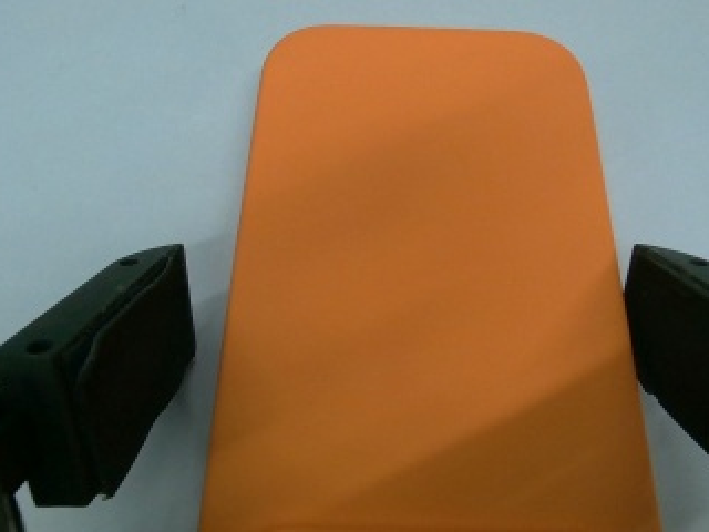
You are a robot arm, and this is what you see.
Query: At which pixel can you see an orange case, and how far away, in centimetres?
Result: x=419, y=289, 8.4 cm
